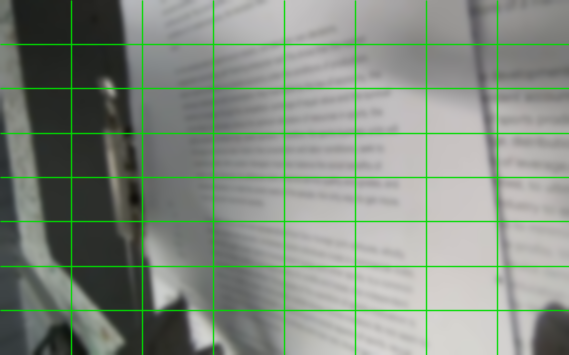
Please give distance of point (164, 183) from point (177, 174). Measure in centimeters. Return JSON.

{"value_cm": 2.0}

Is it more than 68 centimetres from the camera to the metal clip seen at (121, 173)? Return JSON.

{"value": false}

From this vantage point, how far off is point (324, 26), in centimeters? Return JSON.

{"value_cm": 14.9}

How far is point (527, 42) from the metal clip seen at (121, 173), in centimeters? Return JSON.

{"value_cm": 25.4}

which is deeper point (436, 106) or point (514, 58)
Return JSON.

{"value": "point (436, 106)"}

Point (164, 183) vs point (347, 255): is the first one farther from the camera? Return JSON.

{"value": true}

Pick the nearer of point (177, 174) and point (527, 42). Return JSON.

{"value": "point (527, 42)"}

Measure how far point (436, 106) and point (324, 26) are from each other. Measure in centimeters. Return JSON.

{"value_cm": 5.5}

